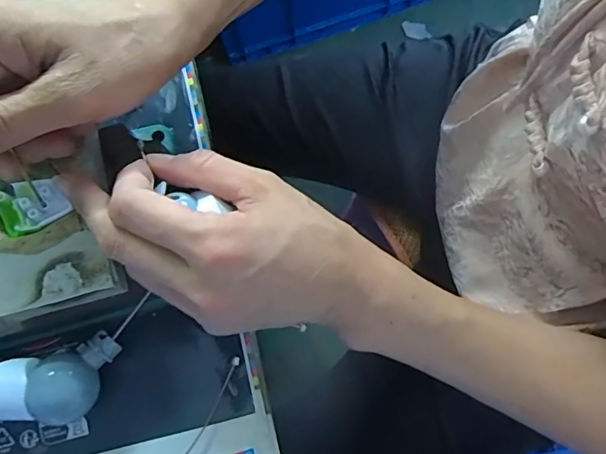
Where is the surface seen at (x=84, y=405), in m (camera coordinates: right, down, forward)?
(-0.116, 0.095, 0.269)

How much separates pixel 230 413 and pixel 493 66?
0.32 metres

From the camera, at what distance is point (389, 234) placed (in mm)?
547

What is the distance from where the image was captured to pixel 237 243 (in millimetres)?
217

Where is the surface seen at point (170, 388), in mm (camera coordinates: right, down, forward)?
(-78, 95, 297)

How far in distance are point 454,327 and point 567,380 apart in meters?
0.07

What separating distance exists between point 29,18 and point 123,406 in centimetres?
20.9

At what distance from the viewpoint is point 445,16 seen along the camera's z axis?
117.2 centimetres

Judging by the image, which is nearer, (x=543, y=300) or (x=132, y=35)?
(x=132, y=35)

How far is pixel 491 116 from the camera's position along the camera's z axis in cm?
38.7

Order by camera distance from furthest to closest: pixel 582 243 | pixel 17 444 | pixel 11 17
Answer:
pixel 582 243 > pixel 17 444 > pixel 11 17

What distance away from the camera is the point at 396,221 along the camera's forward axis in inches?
21.21

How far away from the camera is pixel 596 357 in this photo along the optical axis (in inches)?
10.84

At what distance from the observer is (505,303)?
0.39m

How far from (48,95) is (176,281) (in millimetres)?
95

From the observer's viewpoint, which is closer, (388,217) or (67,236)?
(67,236)

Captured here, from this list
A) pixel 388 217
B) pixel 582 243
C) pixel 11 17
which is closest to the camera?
pixel 11 17

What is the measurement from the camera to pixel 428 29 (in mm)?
1172

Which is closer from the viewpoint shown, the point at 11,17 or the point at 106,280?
the point at 11,17

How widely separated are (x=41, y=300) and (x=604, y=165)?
27.1 centimetres

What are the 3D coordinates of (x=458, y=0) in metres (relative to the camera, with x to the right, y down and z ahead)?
(0.360, -0.526, 1.167)

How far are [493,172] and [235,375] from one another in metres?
0.24

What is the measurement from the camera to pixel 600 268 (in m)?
0.33
